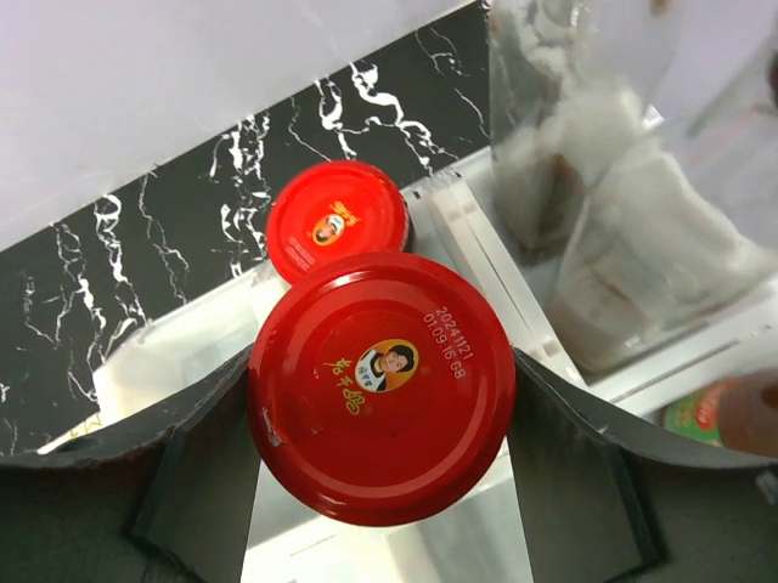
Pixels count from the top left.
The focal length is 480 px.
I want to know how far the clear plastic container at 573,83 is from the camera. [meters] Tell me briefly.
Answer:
Looks like 0.159 m.
